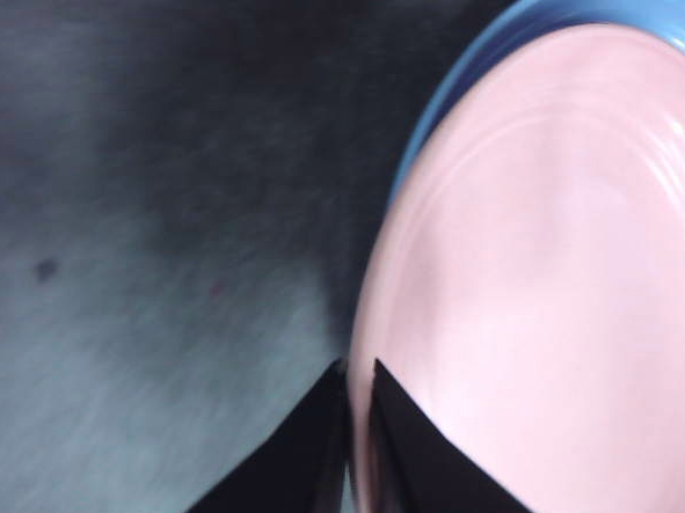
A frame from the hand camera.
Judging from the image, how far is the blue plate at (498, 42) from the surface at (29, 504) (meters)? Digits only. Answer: 0.184
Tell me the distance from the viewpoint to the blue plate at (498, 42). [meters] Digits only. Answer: 0.155
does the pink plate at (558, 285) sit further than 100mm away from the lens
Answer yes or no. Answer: yes
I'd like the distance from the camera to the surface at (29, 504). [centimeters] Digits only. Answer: 14.3
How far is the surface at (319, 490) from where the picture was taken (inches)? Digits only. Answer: 3.2
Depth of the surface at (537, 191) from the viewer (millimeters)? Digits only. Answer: 159
